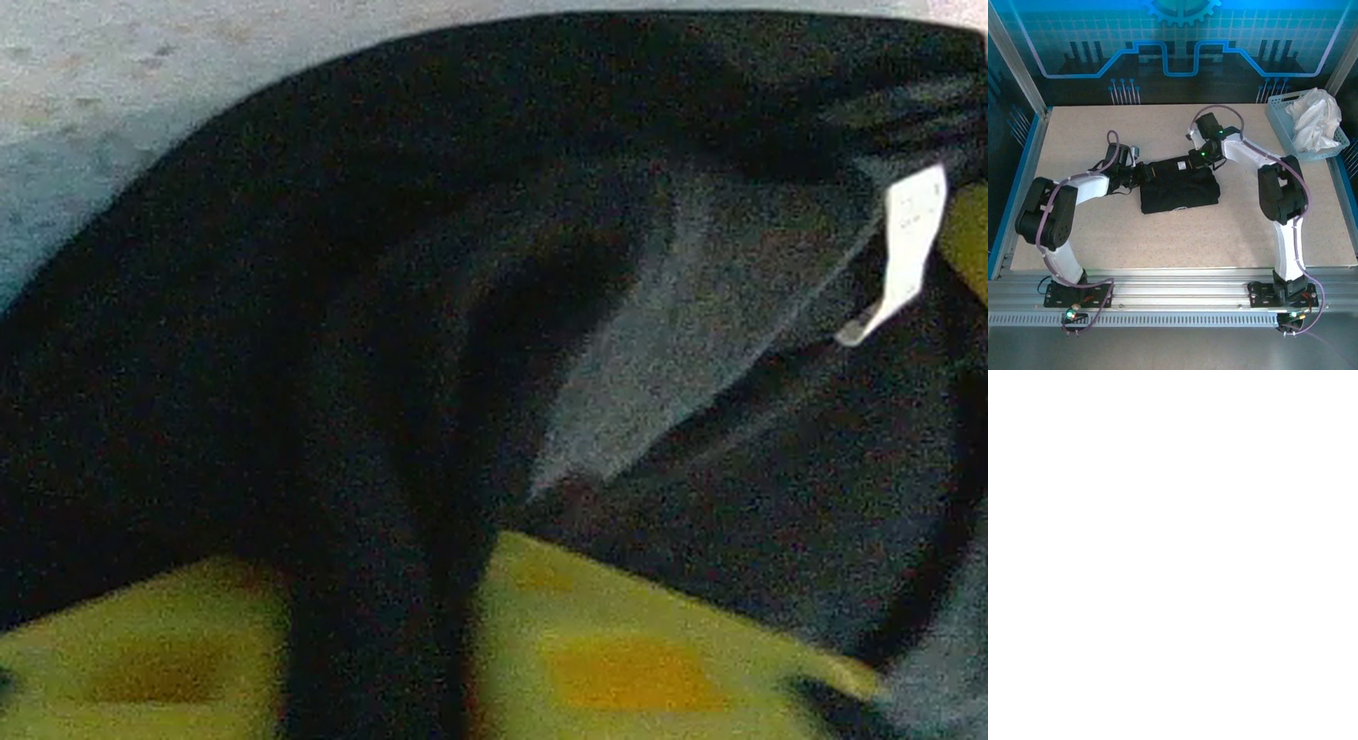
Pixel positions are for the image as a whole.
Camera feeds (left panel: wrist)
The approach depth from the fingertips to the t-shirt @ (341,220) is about 0.031 m.
